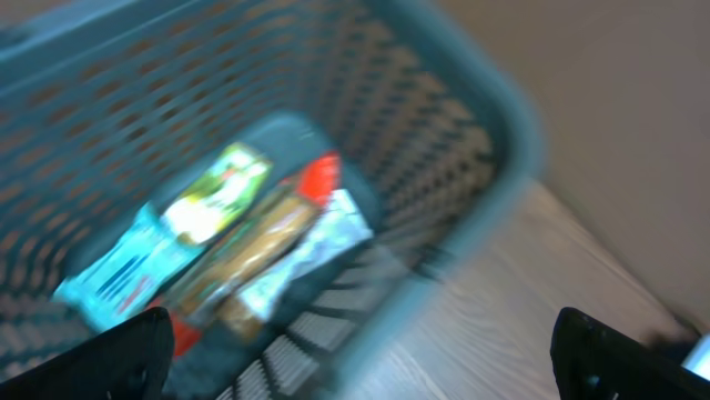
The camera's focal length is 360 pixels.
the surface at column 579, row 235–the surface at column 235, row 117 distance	23.2 inches.
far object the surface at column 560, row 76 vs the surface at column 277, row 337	The surface at column 560, row 76.
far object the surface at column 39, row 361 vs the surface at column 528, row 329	The surface at column 528, row 329.
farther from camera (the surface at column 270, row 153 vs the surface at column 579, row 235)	The surface at column 579, row 235.
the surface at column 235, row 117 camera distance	17.5 inches.
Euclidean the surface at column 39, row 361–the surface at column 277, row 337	8.2 inches.
